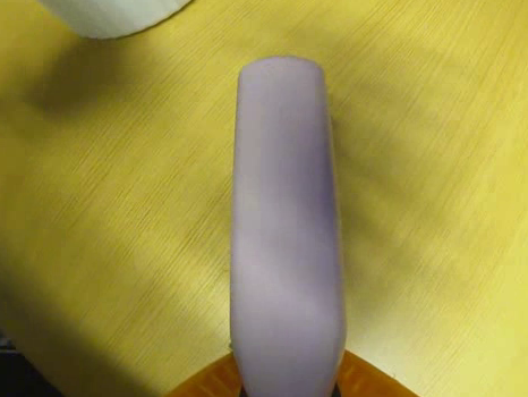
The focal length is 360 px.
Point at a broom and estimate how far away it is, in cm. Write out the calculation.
Pixel: (284, 247)
Endpoints: (231, 333), (345, 333)
Size in pixels = 345 - 231 = 114 px
Physical size ≈ 3.2 cm
Distance from the camera = focal length × physical size / size in pixels = 360 × 3.2 / 114 = 10.1 cm
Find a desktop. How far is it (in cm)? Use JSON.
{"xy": [483, 225], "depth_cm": 19.5}
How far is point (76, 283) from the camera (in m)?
0.217
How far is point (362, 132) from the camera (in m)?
0.206
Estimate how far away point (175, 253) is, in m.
0.211
